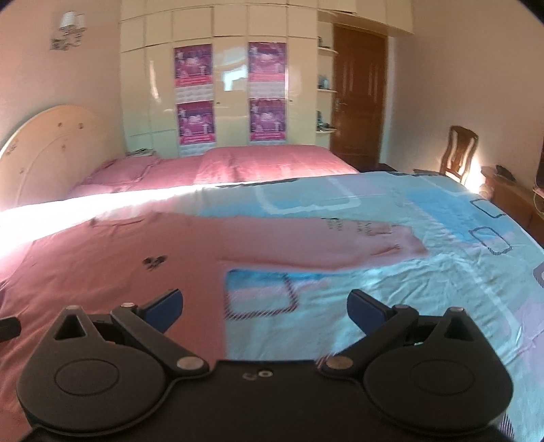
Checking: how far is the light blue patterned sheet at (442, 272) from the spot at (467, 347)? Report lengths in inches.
~17.0 in
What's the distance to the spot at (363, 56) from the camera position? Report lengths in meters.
~2.715 m
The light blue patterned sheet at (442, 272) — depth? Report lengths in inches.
~15.3 in
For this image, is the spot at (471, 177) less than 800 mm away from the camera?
no
